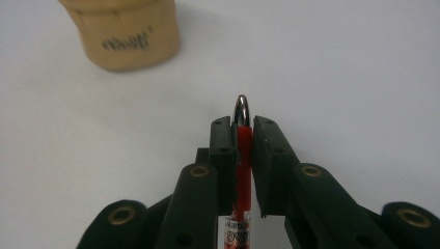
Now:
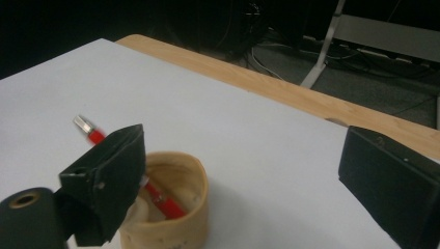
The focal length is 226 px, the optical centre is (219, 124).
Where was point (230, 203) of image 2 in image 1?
[205, 22]
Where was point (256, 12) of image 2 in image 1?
out of view
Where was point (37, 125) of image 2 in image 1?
out of view
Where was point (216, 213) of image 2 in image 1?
[189, 31]
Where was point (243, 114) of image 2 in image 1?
out of view
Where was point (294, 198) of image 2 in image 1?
[274, 12]
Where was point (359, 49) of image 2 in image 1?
out of view
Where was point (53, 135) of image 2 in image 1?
out of view
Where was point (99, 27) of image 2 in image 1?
out of view
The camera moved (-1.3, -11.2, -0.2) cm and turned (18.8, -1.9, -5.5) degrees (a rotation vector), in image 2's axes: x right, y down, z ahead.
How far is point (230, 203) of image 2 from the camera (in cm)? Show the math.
Same point in image 1: (205, 22)
Lens distortion: small
Without the rotation = (205, 22) rotated by (-18.8, 1.9, 5.5) degrees = (219, 102)
Disparity in y = 102 − 203 = -101 px
Pixels from centre = 102 − 124 = -22 px
Depth = (focal length × move down − pixels from centre × move ahead) ÷ disparity = (226 × (-11.2) − (-22) × (-0.2)) ÷ (-101) = (-2531.2 − 4.4) ÷ (-101) = -2535.6 ÷ (-101) = 25.1 cm
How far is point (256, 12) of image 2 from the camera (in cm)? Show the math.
Same point in image 1: out of view, so can't triangulate
Depth by eye ≈ 176.8 cm
